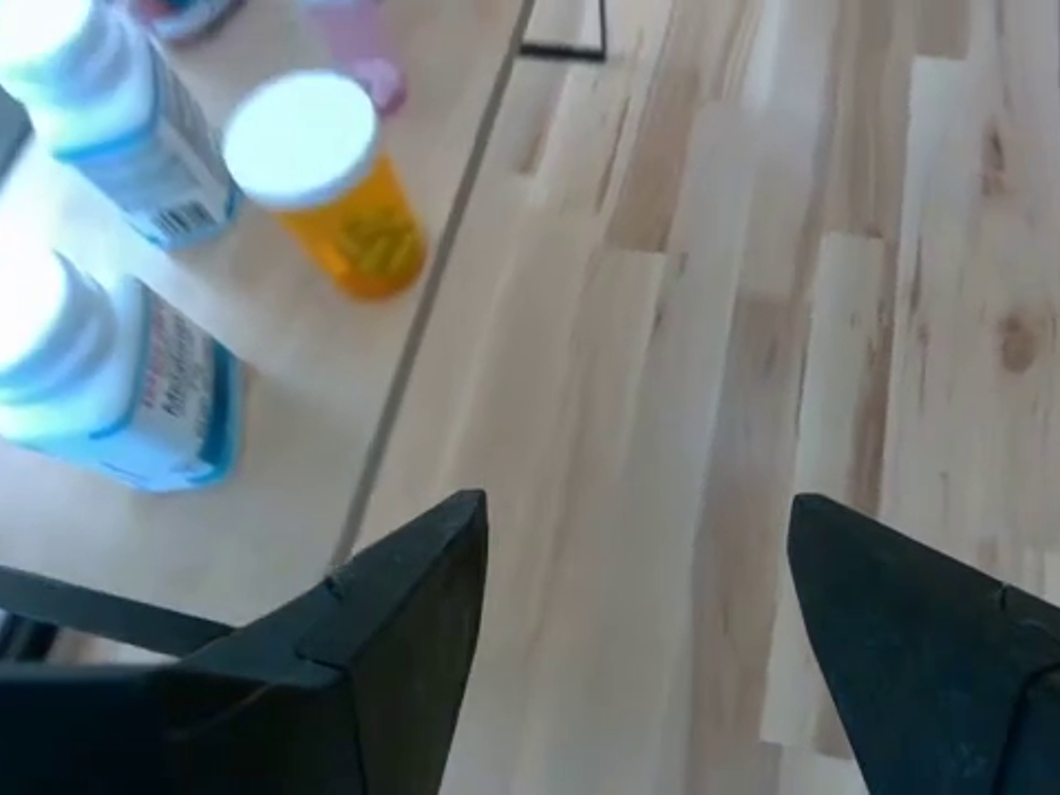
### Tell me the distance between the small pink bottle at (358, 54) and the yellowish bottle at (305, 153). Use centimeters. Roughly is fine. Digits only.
11

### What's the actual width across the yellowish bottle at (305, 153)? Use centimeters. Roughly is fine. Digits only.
4

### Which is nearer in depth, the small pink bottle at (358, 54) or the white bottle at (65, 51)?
white bottle

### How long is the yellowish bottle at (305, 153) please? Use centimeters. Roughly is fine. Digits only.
7

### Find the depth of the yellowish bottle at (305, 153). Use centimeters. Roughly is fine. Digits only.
20

